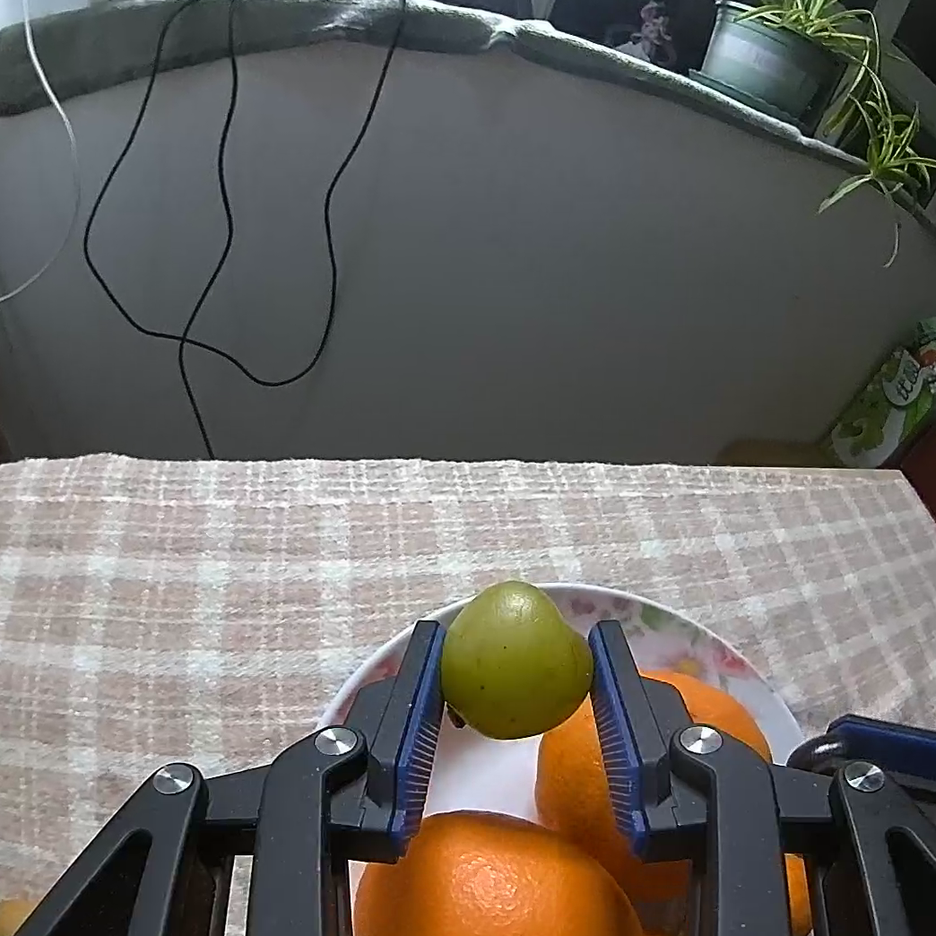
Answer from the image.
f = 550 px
With two side-by-side cameras at this spot, which would have the smaller pixel offset between views: the green fruit seen at 516,669 or the potted plant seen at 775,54?
A) the green fruit B) the potted plant

B) the potted plant

Suppose the green fruit seen at 516,669 and the potted plant traded spots. Would the green fruit seen at 516,669 then be farther from the camera than the potted plant?
A) no B) yes

B) yes

Of the two upright gridlines in a rule-of-thirds overlay, which one, left or right, is more distant from the potted plant?
A) right B) left

B) left

If the two vertical halves of the frame changed places, would the potted plant be found to the right of the centre line?
A) yes B) no

B) no

